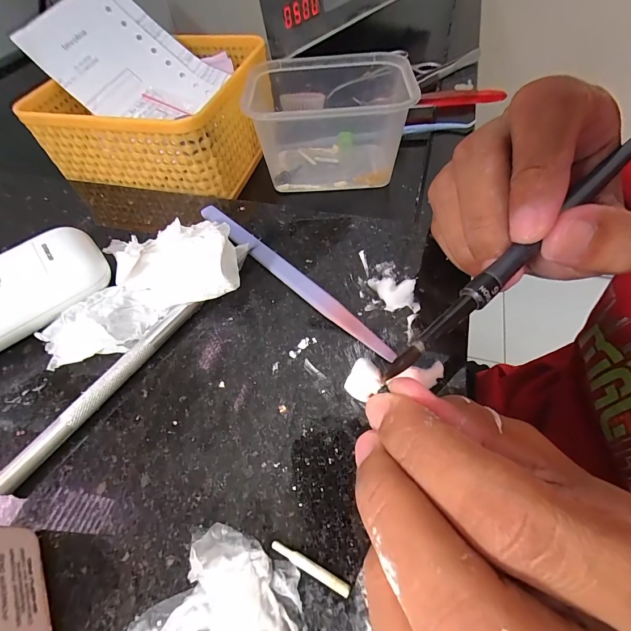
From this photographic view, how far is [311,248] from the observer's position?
0.183 metres

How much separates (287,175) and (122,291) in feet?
0.468

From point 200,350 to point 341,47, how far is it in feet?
1.251

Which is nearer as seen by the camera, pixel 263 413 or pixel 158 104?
pixel 263 413

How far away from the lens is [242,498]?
11.6 centimetres

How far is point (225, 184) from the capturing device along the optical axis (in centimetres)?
22.8

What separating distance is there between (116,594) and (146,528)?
1.8 centimetres

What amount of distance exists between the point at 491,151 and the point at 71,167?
258mm

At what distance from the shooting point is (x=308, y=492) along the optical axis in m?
0.116

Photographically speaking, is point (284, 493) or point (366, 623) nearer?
point (366, 623)

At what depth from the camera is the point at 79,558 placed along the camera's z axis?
110 millimetres

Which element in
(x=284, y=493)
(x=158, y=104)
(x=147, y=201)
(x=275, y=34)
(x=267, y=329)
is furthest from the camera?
(x=275, y=34)

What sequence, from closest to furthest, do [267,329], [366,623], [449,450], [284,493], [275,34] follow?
1. [449,450]
2. [366,623]
3. [284,493]
4. [267,329]
5. [275,34]

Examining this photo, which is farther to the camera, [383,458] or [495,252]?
[495,252]

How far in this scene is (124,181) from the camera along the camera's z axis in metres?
0.232

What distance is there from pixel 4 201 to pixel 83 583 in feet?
0.814

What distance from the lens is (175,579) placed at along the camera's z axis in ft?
0.343

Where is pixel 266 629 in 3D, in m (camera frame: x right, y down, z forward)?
(-0.013, 0.087, 0.095)

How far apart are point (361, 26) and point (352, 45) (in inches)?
0.76

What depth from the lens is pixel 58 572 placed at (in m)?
0.107

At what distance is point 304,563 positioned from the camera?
0.337 ft

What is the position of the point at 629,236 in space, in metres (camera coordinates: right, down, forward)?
(0.100, -0.025, 0.109)

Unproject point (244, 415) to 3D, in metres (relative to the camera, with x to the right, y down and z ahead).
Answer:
(-0.028, 0.039, 0.133)
